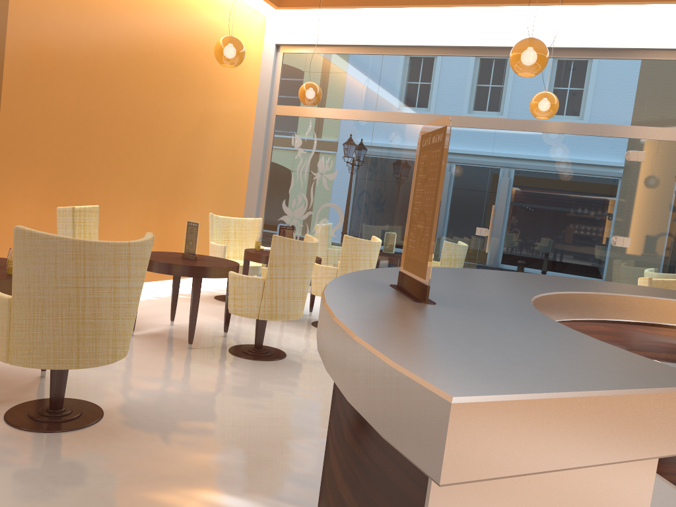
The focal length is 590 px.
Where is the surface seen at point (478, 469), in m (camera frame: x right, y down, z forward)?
(0.16, 0.24, 0.65)

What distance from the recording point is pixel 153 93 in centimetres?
664

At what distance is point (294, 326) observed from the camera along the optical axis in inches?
239

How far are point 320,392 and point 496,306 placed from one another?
2840mm

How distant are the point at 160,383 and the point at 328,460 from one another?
2.89 metres

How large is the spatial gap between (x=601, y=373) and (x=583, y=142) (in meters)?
6.83

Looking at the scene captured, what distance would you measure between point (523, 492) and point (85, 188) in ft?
19.6

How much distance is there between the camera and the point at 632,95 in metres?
6.77

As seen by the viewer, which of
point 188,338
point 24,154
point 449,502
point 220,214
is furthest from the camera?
point 220,214

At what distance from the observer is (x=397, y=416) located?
712mm

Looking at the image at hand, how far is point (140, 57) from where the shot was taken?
639 cm

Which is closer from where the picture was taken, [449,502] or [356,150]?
[449,502]

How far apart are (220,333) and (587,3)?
5.31m

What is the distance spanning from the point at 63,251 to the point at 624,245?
20.3 ft

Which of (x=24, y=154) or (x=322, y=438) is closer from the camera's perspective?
(x=322, y=438)

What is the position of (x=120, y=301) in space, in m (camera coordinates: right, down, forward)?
(-1.08, 0.24, 2.92)

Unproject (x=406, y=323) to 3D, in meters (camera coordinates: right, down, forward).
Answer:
(0.12, 0.12, 1.02)

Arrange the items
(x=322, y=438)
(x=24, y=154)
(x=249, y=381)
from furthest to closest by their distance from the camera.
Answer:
(x=24, y=154)
(x=249, y=381)
(x=322, y=438)

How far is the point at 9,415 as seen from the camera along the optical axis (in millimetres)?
3007

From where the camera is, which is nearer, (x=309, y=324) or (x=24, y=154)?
(x=24, y=154)

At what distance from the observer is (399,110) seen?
7860 millimetres

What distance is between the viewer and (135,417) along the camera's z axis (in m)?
3.21

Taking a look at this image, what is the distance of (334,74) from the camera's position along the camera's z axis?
8217mm
